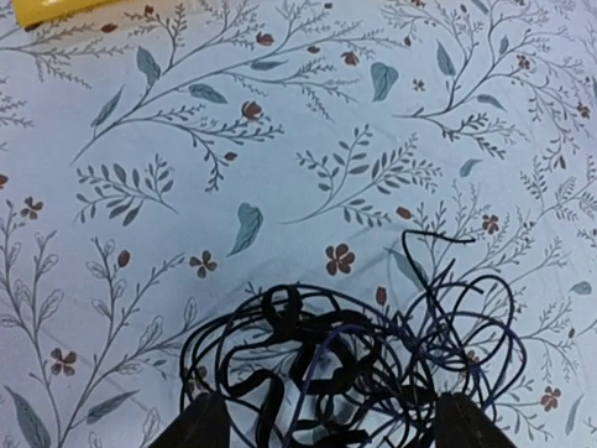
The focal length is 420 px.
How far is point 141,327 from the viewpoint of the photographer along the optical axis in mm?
182

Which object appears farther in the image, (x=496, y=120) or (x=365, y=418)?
(x=496, y=120)

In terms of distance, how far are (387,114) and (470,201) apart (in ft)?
0.24

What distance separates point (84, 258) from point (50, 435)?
86mm

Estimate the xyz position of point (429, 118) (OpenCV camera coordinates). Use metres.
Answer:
(0.084, -0.068, 0.255)

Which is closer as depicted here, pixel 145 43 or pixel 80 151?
pixel 80 151

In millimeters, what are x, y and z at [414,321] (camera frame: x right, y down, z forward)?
(61, 52, 215)

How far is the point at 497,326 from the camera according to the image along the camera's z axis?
226 mm

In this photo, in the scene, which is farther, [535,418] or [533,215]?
[533,215]

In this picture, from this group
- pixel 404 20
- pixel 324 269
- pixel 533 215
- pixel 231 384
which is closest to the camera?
pixel 231 384

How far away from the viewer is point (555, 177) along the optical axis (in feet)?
0.89

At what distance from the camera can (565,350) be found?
0.767 feet

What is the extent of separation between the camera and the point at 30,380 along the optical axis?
161 millimetres

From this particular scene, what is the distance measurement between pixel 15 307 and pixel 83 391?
2.00 inches

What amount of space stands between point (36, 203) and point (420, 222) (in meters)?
0.21

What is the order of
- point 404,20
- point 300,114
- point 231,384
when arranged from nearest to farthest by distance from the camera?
1. point 231,384
2. point 300,114
3. point 404,20

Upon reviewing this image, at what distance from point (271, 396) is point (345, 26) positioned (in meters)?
0.23

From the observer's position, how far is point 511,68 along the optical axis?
0.964ft

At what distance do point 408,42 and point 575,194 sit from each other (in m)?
0.17

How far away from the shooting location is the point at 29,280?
0.569 feet

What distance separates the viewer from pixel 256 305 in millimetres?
197

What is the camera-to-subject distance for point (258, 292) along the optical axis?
200 millimetres

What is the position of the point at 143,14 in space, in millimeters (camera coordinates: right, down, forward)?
(-97, -127, 226)
